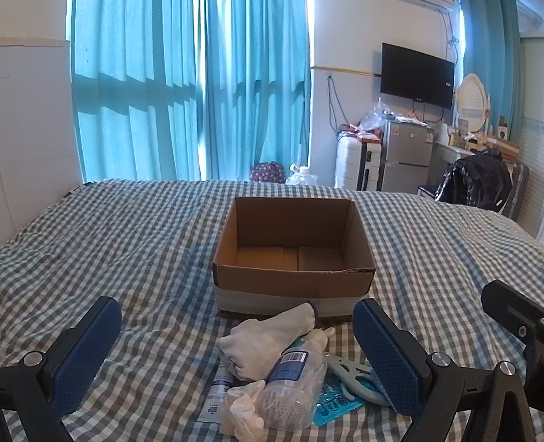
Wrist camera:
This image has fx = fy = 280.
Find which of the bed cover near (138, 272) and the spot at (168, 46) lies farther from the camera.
the spot at (168, 46)

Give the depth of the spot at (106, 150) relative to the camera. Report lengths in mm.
1023 millimetres

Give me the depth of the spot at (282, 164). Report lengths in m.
2.518 metres

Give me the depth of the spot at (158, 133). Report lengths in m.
1.435 metres

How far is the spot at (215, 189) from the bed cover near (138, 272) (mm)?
350 millimetres

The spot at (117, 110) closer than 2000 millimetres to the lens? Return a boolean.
true

